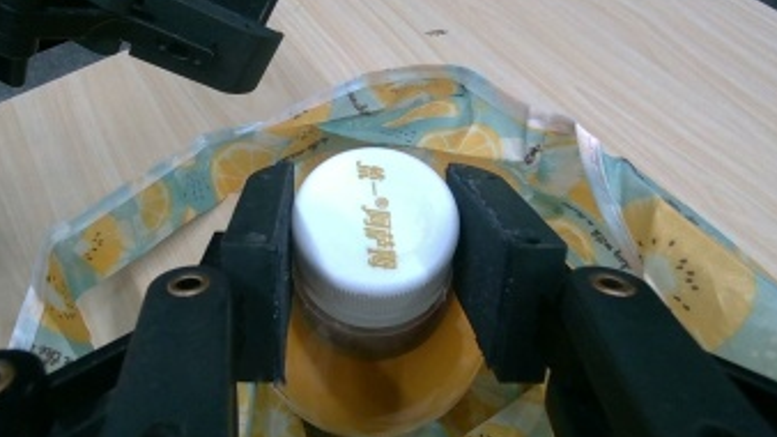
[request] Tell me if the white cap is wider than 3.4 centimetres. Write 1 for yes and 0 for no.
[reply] 0
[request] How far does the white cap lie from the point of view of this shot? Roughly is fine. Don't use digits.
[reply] seven centimetres
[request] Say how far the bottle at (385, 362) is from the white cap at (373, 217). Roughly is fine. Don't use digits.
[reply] three centimetres
